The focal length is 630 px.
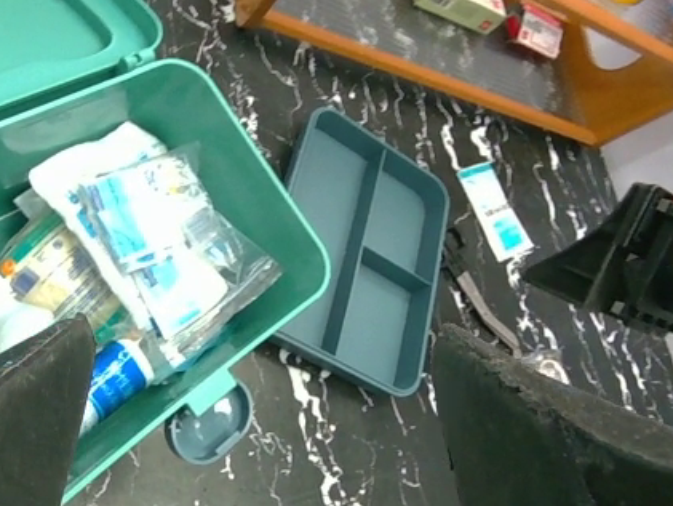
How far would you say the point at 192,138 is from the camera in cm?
37.7

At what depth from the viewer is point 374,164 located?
0.57 meters

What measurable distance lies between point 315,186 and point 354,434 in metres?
0.20

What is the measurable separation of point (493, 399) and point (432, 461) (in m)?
0.43

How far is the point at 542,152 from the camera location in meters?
0.77

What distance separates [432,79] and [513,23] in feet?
0.69

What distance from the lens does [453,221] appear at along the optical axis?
0.63m

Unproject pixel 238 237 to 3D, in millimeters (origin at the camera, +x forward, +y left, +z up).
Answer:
(373, 59, 9)

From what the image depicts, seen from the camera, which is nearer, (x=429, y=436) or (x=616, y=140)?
(x=429, y=436)

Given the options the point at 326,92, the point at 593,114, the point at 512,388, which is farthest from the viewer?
the point at 593,114

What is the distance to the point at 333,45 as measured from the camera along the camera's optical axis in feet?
1.90

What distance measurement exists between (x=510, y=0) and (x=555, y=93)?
0.13 metres

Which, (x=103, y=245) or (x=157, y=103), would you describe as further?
(x=157, y=103)

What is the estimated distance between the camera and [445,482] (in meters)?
0.52

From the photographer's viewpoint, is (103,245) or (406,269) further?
(406,269)

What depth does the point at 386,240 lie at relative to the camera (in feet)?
1.86

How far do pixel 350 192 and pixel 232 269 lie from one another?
211mm

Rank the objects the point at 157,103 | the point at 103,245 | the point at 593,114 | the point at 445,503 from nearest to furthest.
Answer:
1. the point at 103,245
2. the point at 157,103
3. the point at 445,503
4. the point at 593,114

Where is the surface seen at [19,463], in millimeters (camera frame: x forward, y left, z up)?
(102, 55, -36)

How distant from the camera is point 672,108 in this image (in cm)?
73.1

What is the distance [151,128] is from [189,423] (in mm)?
192

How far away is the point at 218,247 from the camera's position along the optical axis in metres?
0.36

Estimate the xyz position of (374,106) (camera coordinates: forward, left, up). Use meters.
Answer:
(0.618, -0.036, 0.142)
